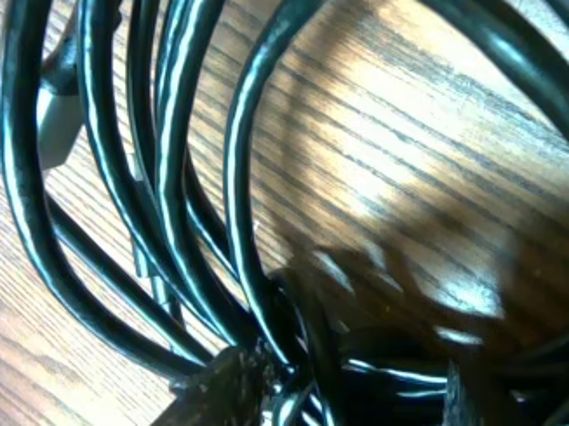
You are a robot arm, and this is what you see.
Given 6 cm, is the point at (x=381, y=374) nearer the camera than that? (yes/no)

No

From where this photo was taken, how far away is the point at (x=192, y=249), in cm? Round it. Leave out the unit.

11

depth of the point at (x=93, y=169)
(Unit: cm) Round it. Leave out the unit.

16

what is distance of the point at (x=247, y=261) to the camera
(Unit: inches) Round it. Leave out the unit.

4

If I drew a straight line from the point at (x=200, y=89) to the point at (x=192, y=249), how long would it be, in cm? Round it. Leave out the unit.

4

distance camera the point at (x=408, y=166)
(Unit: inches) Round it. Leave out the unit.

4

